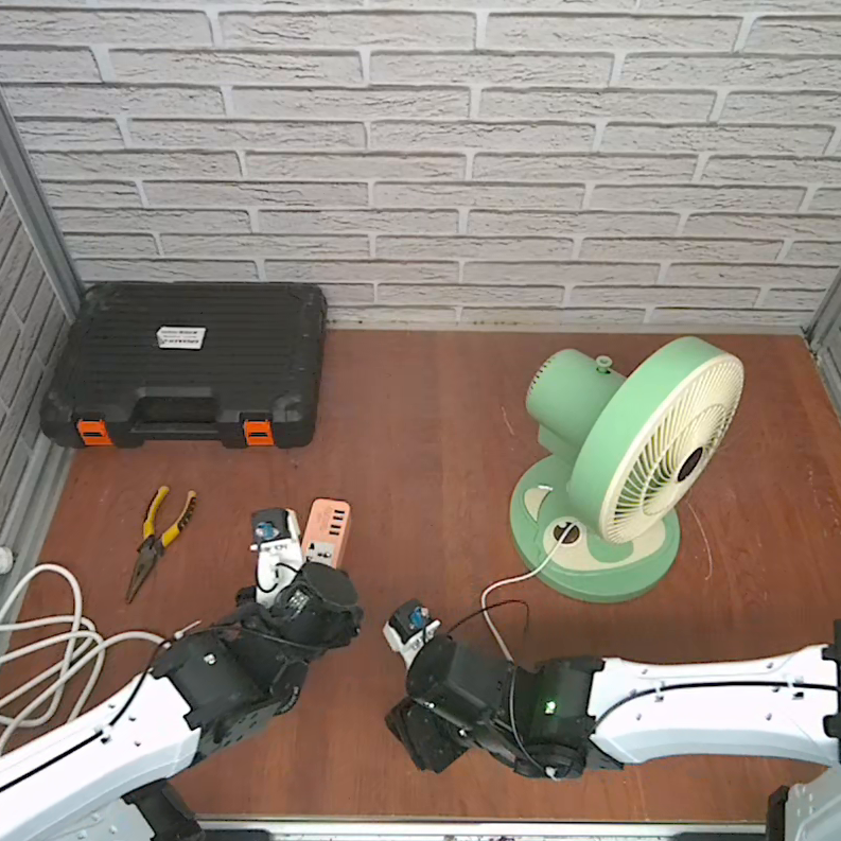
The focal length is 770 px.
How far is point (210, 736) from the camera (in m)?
0.563
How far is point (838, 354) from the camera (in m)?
1.233
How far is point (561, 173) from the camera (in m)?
1.053
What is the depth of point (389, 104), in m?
0.977
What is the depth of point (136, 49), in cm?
92.0
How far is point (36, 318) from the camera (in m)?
1.112
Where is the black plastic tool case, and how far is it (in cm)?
(234, 361), 110.3 cm
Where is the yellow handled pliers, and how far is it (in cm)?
(152, 544), 97.7 cm
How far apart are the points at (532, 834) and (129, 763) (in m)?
0.463
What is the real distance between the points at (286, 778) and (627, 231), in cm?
84.7
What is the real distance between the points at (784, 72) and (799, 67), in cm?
1.7
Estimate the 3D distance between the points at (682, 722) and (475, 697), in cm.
16.0
